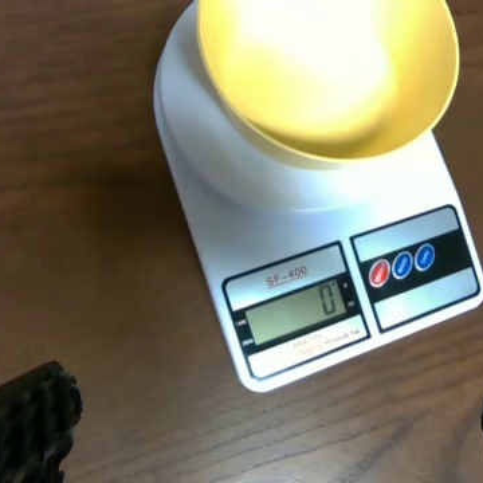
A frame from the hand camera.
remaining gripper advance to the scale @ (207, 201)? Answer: Close to 14.1 centimetres.
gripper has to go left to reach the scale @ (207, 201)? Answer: Yes.
